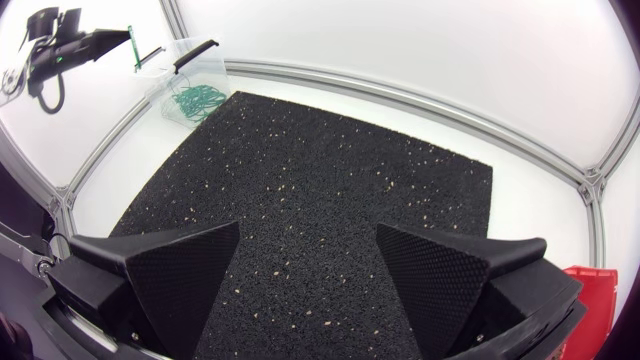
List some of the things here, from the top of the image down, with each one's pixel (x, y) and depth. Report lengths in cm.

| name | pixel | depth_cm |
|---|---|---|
| clear plastic bin | [187, 86] | 43.4 |
| green string | [196, 103] | 48.1 |
| black speckled rubber mat | [308, 190] | 34.0 |

